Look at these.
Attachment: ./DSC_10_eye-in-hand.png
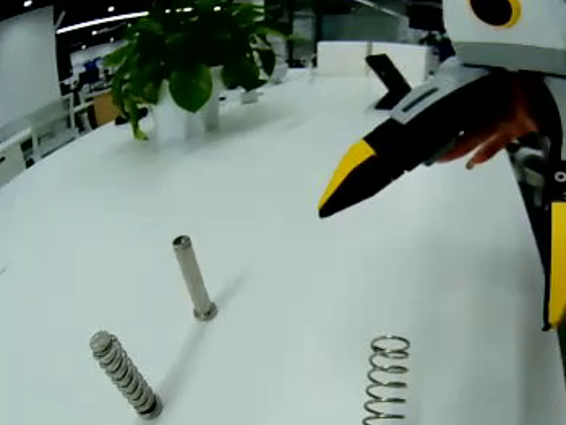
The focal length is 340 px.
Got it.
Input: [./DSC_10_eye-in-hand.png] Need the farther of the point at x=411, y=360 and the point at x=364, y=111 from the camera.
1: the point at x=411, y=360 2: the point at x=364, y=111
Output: 2: the point at x=364, y=111
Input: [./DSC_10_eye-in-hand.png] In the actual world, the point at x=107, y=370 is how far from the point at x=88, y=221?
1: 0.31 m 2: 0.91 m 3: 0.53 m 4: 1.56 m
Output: 1: 0.31 m
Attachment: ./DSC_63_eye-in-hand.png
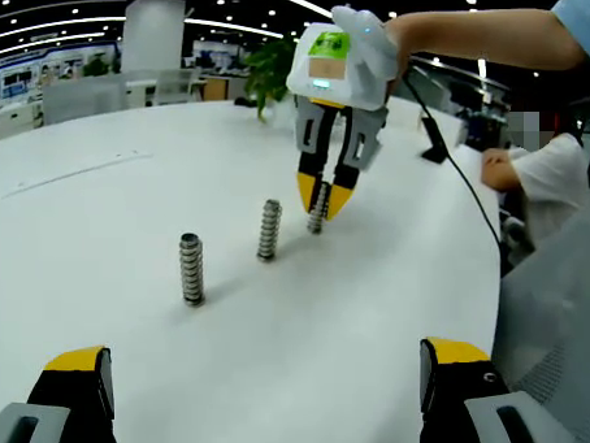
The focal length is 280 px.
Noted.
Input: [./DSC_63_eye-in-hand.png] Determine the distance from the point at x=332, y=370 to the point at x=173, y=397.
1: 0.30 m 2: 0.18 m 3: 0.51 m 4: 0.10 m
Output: 4: 0.10 m
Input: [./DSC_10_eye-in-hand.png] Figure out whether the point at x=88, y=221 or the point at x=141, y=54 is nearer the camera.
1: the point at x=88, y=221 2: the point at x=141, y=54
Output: 1: the point at x=88, y=221
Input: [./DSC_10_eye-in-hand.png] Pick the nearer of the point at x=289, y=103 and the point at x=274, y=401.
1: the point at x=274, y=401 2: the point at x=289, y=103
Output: 1: the point at x=274, y=401
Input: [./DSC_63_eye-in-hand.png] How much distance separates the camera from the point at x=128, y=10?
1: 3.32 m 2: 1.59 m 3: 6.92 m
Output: 1: 3.32 m
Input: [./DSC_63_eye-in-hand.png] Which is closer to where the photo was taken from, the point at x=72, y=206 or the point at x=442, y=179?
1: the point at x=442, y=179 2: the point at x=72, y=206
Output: 2: the point at x=72, y=206
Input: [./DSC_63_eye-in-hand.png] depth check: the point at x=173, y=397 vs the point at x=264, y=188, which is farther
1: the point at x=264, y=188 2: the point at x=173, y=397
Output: 1: the point at x=264, y=188
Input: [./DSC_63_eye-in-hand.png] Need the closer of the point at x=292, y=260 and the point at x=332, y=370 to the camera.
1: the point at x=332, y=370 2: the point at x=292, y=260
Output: 1: the point at x=332, y=370
